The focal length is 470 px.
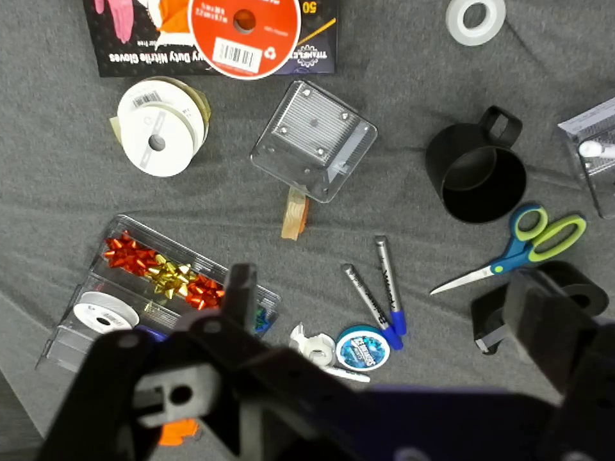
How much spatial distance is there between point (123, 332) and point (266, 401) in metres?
0.039

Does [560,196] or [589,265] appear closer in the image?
[560,196]

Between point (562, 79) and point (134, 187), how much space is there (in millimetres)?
522

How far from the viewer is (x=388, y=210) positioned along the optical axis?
605mm

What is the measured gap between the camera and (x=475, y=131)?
51.3 centimetres

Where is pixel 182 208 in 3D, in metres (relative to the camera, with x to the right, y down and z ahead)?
(-0.165, -0.029, 0.619)

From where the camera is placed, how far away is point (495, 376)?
743 millimetres

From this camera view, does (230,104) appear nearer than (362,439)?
No

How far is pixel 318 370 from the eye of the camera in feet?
0.302

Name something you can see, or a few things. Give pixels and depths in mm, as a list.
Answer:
- round blue container (363,349): 717 mm
- black tape dispenser (487,310): 650 mm
- glove box (138,64): 473 mm
- white tape roll (455,22): 481 mm
- red ribbon spool (272,32): 426 mm
- black cup (474,168): 553 mm

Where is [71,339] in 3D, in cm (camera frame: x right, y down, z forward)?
(-37.5, 17.4, 73.9)

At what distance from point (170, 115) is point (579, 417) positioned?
50.4cm

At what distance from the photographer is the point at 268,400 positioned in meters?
0.088

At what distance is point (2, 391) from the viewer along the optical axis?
5.453 feet

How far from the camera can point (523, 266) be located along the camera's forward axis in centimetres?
63.0

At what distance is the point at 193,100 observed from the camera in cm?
52.8

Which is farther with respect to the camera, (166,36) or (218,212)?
(218,212)

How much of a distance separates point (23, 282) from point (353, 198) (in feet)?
1.673
